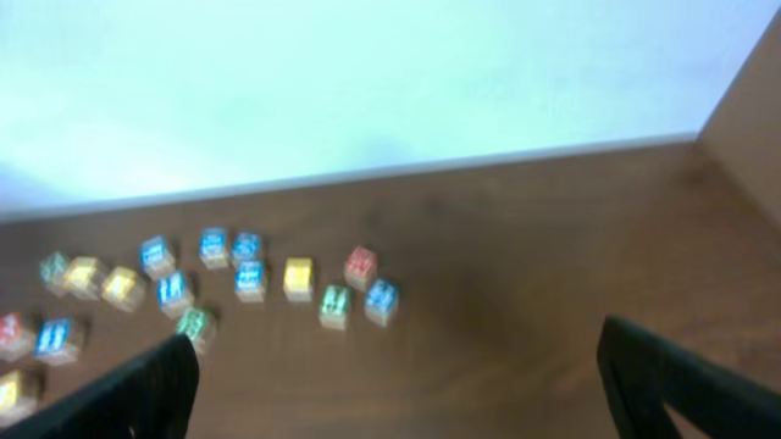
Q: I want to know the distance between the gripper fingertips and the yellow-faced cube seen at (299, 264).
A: 0.418 meters.
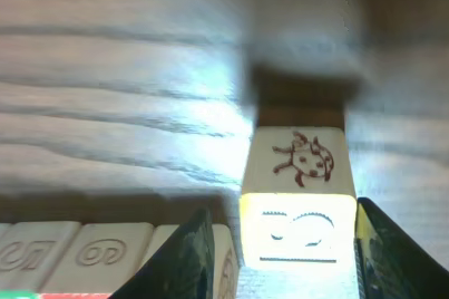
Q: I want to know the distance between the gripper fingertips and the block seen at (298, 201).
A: 0.011 meters.
